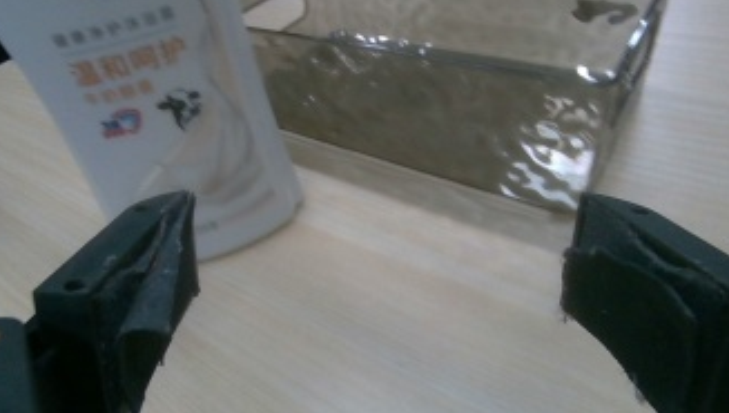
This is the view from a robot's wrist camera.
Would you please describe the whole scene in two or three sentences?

Two dark gripper fingers reach in from the left and right edges over a pale wood-grain surface. Beyond them, a white package with Chinese writing and a cow picture stands on the left, next to a shiny, see-through, brownish container with a rippled texture. The image is slightly blurry.

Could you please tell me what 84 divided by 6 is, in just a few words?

It is 14

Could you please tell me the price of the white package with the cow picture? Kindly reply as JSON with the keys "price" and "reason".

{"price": null, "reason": "The price can't be told from this photo."}

What is the depth value of point 458,195? In mm, please.

266 mm.

Tell me which of the tray at pixel 487,92 and point 170,10 sits nearer to the lens.

Point 170,10.

what is distance of the point at pixel 141,59 to the camera
In mm, please.

177 mm.

Which one is deeper in the image, point 703,85 or point 707,365?

Point 703,85.

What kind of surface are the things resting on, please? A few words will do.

A pale, wood-grain surface

